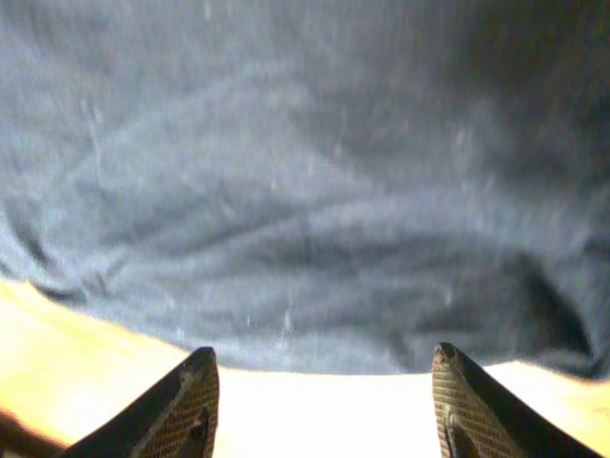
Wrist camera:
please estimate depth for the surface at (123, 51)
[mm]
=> 170 millimeters
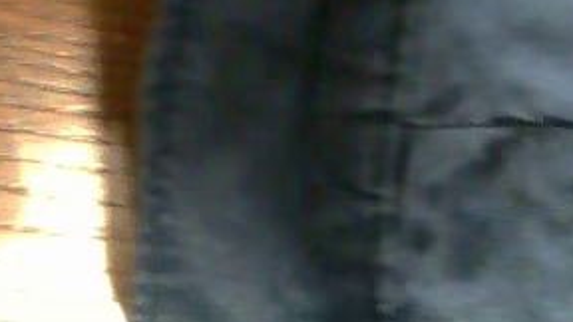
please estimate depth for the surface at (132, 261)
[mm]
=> 127 millimeters
